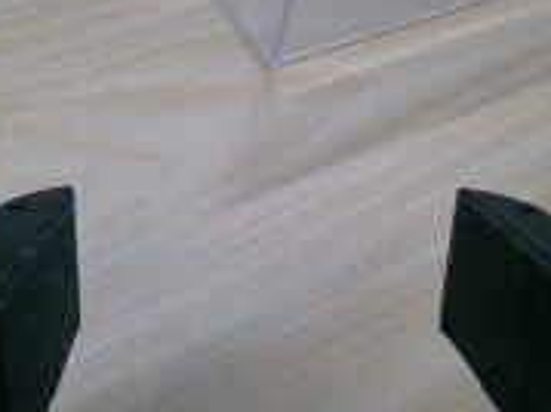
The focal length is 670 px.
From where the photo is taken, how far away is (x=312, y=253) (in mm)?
148

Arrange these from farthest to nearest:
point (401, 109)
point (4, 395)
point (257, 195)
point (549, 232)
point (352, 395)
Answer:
point (401, 109), point (257, 195), point (352, 395), point (549, 232), point (4, 395)

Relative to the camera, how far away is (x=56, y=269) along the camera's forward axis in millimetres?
87

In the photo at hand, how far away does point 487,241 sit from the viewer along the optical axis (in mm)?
97

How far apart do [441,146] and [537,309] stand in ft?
0.30

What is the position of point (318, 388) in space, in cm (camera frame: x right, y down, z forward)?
(0.8, 3.6, 13.2)

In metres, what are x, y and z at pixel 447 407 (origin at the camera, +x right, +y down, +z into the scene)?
(0.034, 0.041, 0.135)

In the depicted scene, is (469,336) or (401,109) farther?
(401,109)

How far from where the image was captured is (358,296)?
0.14 m

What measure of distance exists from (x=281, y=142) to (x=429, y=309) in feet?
0.17

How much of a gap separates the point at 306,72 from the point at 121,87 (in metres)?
0.05

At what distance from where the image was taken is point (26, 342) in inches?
3.00

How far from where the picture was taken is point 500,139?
0.18 m

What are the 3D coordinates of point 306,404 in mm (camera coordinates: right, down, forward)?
(6, 39, 130)

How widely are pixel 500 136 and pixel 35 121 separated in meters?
0.12

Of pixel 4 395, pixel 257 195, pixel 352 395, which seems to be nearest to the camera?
pixel 4 395

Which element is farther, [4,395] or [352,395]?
[352,395]

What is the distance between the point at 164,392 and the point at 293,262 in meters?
0.04

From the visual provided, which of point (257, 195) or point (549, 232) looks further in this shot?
point (257, 195)

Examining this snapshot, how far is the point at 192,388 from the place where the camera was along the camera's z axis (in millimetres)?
126

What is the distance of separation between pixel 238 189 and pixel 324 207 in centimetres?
2.0

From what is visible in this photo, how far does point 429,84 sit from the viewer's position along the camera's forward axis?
0.602 ft

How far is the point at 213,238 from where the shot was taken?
0.15 meters
